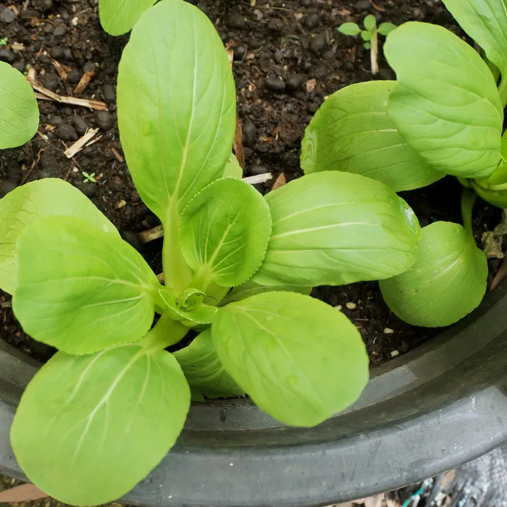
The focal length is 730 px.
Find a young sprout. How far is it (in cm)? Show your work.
Pixel: (369, 36)
Edge pixels: (362, 19), (377, 73)
Size in the image = sqrt((377 - 362)**2 + (73 - 19)**2) = 56 px
Physical size ~ 2.6 cm
Distance from the camera = focal length * physical size / size in the image = 730 * 2.6 / 56 = 33.9 cm
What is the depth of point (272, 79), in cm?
33.7
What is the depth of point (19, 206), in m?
0.27
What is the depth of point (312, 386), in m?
0.22
